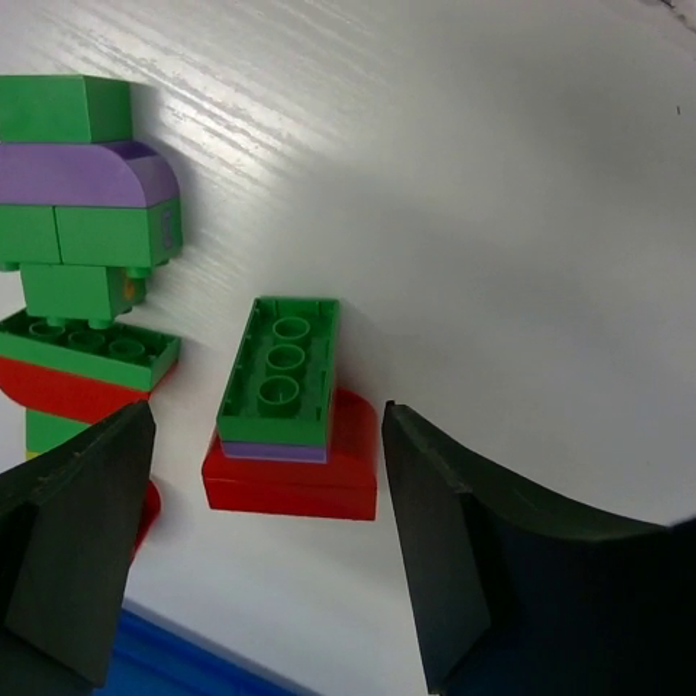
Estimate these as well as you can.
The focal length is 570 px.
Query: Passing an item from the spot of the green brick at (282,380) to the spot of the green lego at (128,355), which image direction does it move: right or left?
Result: Left.
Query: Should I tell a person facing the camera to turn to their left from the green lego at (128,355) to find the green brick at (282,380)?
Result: Yes.
